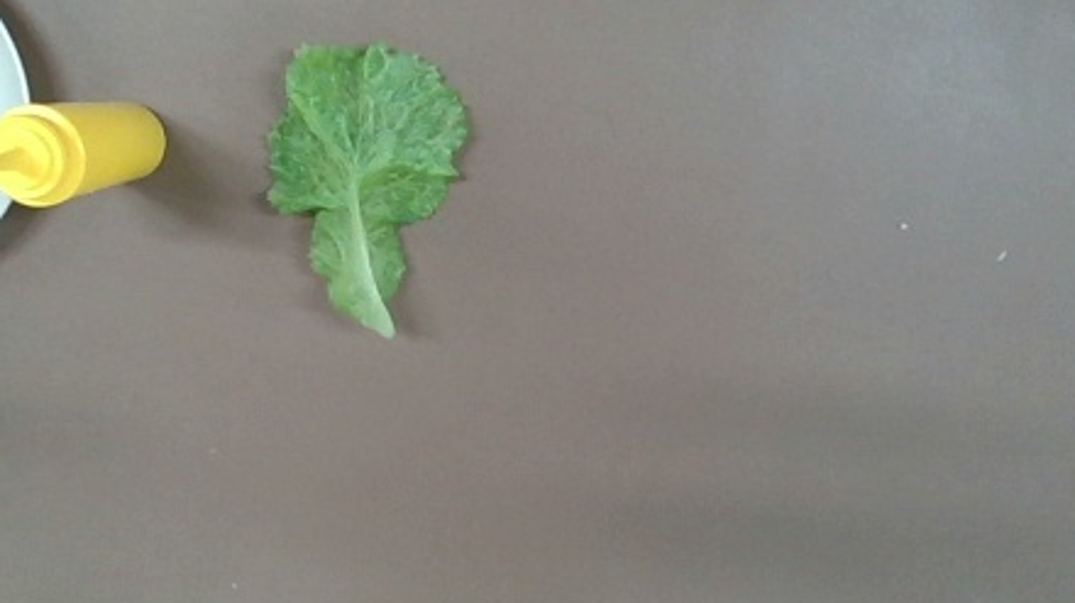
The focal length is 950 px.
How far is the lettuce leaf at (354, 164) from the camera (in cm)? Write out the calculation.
Actual span ≈ 13.8 cm
Edge pixels: (313, 266), (401, 52)
Apparent span = √((401 - 313)² + (266 - 52)²) = 231 px
Distance = focal length × actual span / apparent span = 950 × 13.8 / 231 = 56.8 cm
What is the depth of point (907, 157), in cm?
57.0
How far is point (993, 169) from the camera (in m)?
0.570
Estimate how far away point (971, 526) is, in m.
0.618
